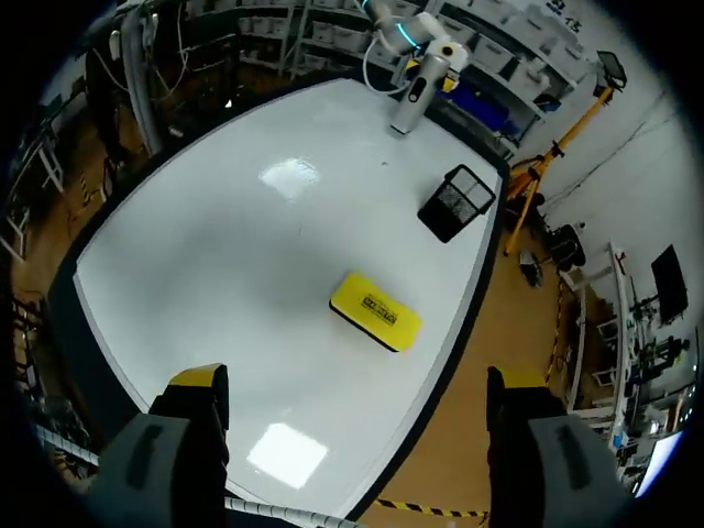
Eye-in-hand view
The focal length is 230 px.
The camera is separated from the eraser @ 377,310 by 26.6 cm.
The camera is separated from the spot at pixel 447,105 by 152.2 cm.
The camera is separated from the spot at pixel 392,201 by 37.6 cm.
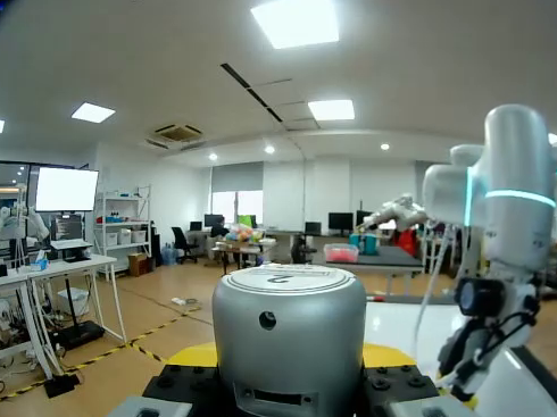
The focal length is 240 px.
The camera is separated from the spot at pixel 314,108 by 315.3 cm.
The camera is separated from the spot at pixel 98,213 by 358.0 cm.
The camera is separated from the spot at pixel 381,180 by 458.3 cm.
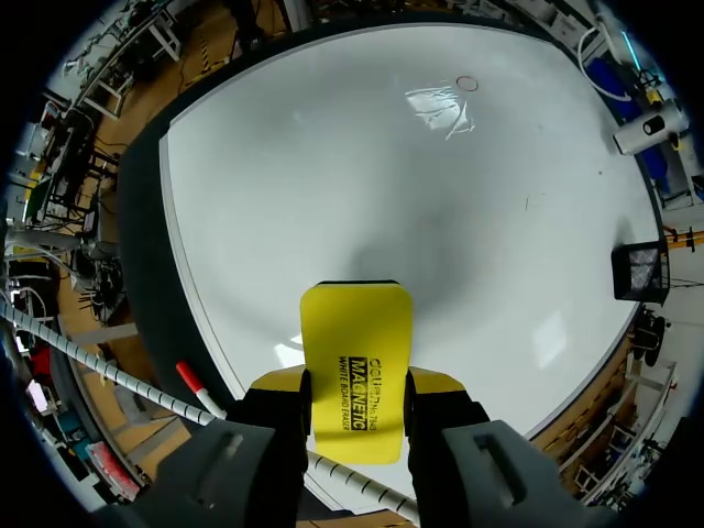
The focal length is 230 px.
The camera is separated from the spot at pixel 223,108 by 19.3 cm.
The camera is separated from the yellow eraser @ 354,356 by 9.1 cm.
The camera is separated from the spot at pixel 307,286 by 18.3 cm.
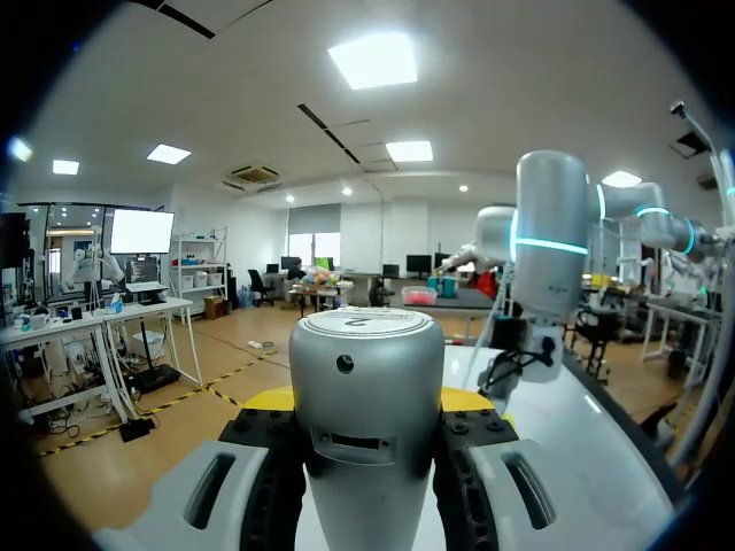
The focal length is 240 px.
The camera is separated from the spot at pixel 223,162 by 289.2 cm.
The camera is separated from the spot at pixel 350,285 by 274.1 cm.
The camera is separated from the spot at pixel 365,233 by 513.7 cm.
